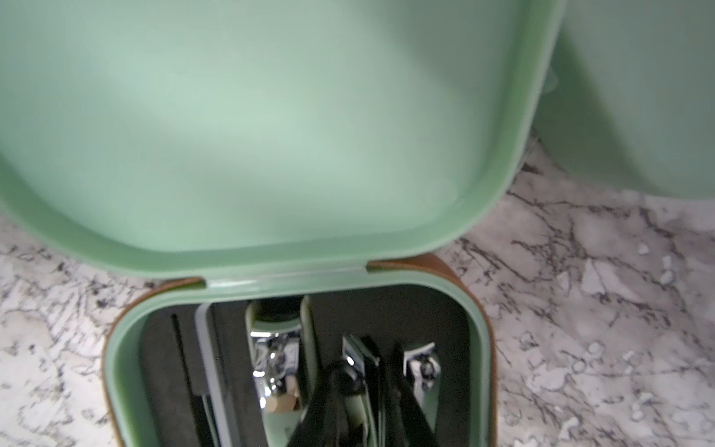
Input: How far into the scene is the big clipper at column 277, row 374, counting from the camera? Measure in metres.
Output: 0.087m
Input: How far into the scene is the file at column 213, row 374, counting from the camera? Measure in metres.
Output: 0.089m
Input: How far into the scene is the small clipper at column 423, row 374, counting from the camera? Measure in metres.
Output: 0.093m
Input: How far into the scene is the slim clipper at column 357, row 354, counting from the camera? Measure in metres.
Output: 0.088m
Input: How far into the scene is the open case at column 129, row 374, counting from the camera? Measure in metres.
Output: 0.085m
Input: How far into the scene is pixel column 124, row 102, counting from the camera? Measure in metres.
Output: 0.052m
